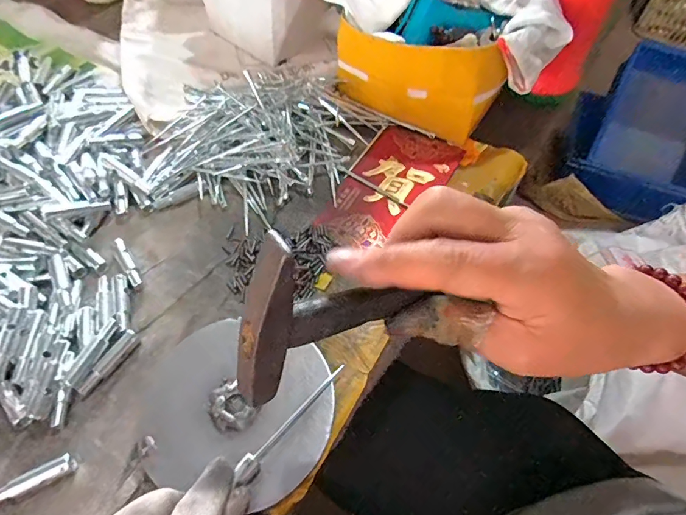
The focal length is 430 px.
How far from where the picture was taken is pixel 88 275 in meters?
0.356

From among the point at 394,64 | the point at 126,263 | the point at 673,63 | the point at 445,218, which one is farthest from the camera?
the point at 673,63

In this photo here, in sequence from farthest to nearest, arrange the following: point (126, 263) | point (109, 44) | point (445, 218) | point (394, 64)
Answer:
1. point (109, 44)
2. point (394, 64)
3. point (126, 263)
4. point (445, 218)

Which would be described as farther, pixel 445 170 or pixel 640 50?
pixel 640 50

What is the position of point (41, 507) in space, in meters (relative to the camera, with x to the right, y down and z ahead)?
(-0.185, 0.153, 0.264)

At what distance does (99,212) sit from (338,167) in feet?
0.724

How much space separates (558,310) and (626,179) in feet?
3.699

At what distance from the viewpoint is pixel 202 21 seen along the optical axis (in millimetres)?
563

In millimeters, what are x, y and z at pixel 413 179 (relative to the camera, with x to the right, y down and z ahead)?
(68, -75, 411)

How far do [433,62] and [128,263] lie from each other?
31.4 cm

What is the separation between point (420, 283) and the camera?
0.178m

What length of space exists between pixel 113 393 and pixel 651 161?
1.222m

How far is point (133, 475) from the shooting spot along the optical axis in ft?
0.892

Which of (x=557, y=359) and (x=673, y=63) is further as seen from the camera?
(x=673, y=63)

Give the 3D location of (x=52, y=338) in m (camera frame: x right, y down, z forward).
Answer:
(-0.206, 0.058, 0.306)

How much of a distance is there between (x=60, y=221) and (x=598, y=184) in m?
1.210

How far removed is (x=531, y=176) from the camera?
3.792 ft

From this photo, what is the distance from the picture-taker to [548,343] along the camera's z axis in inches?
7.51

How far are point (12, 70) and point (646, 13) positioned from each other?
6.462 ft

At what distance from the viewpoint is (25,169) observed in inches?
15.34

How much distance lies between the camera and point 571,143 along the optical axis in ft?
3.513

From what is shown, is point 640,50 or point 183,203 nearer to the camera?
point 183,203

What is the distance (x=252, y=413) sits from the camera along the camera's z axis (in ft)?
0.938
